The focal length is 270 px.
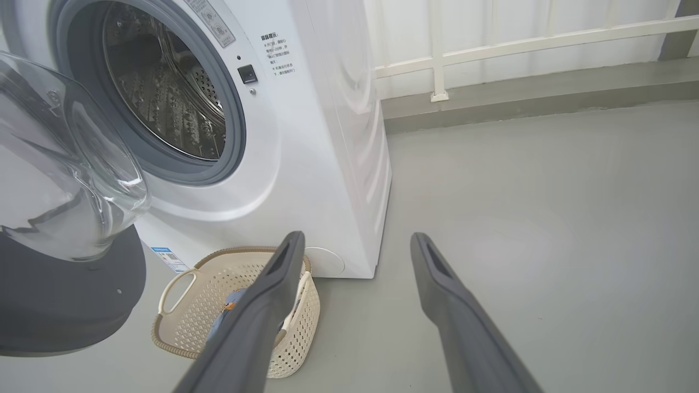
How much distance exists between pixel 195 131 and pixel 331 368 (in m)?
0.617

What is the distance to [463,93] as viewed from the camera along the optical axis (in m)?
1.168

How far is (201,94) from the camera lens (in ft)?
2.398

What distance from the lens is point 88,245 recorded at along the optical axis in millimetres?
336

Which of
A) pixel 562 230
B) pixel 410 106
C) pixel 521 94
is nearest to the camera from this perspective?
pixel 562 230

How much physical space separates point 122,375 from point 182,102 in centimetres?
66.6

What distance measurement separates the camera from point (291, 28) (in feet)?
0.994

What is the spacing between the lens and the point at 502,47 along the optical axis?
1028 millimetres

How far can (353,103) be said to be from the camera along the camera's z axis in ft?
1.623

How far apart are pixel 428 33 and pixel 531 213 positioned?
33.73 inches

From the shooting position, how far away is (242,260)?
24.39 inches

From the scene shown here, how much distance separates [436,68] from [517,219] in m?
0.779

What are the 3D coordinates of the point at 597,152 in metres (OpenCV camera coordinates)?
(0.738, -0.196, 0.769)

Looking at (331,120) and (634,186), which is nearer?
(331,120)

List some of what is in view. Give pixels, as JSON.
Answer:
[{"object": "basket", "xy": [180, 284]}]

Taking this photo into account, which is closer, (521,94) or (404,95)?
(521,94)

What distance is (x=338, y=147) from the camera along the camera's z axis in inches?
16.26

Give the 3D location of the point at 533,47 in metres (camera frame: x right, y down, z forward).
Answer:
(0.713, -0.658, 1.000)
